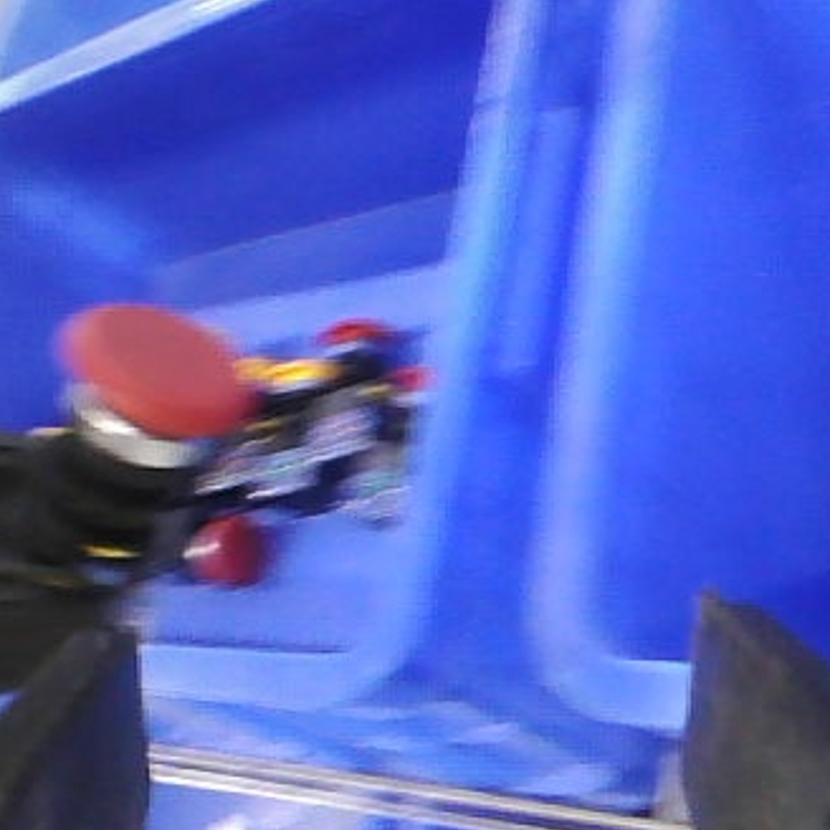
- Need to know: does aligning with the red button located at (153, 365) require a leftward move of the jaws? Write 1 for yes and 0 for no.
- 1
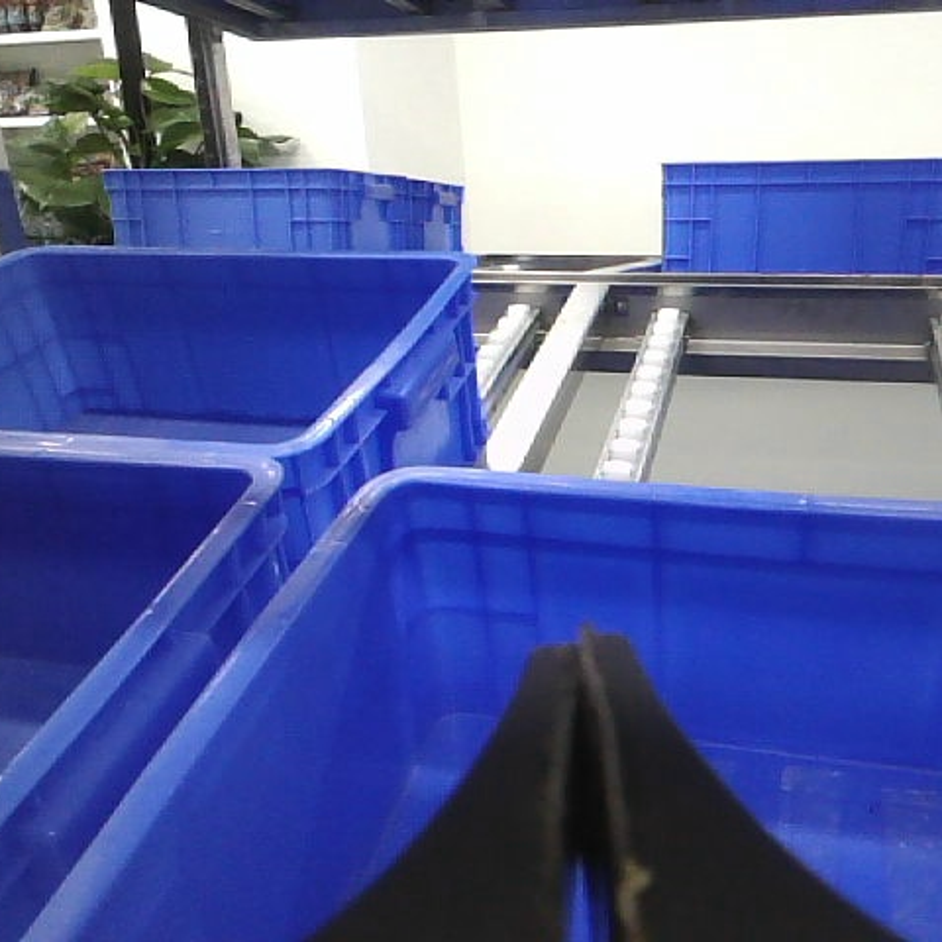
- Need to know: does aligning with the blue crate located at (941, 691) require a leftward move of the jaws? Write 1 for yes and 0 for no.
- 0
